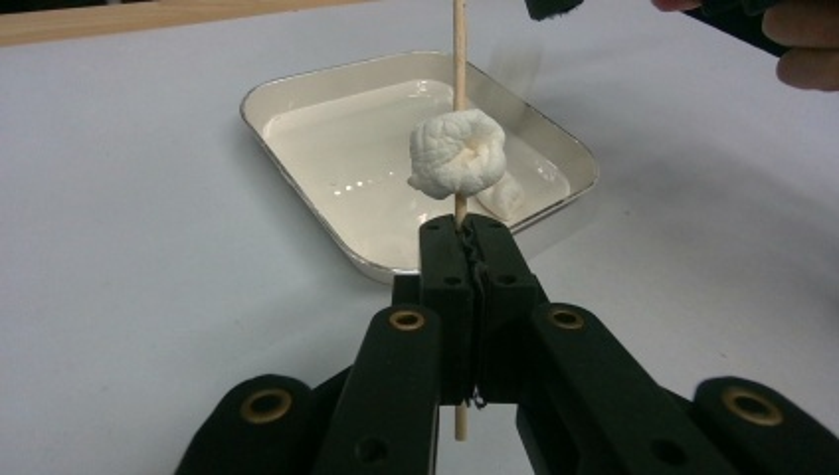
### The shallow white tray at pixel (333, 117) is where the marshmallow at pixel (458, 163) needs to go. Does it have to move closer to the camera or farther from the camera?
farther

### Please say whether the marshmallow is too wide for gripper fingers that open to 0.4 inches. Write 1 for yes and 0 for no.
1

